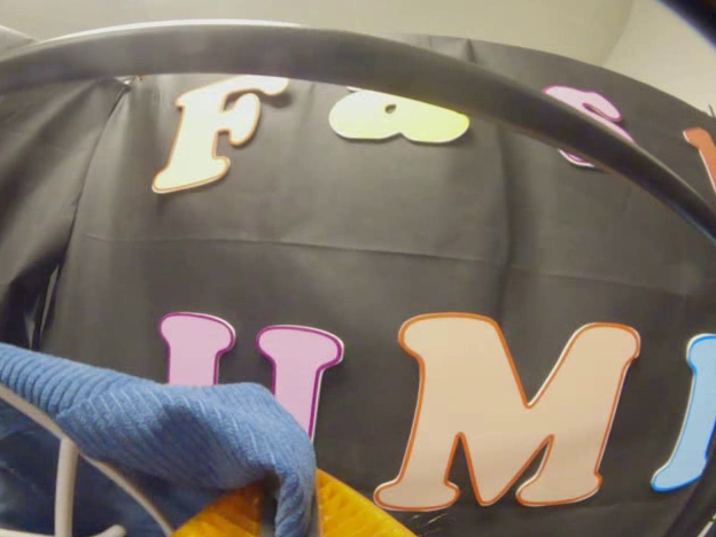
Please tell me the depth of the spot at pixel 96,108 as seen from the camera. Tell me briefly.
Relative to the camera, the spot at pixel 96,108 sits at a depth of 76.5 cm.
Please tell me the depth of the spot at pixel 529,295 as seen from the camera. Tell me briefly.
Relative to the camera, the spot at pixel 529,295 sits at a depth of 48.0 cm.
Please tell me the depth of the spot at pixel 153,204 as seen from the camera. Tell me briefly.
Relative to the camera, the spot at pixel 153,204 sits at a depth of 65.3 cm.
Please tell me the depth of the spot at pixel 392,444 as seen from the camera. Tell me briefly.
Relative to the camera, the spot at pixel 392,444 sits at a depth of 44.4 cm.
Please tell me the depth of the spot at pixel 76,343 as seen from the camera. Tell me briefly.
Relative to the camera, the spot at pixel 76,343 sits at a depth of 58.1 cm.
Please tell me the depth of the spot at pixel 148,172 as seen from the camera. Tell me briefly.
Relative to the camera, the spot at pixel 148,172 sits at a depth of 69.2 cm.
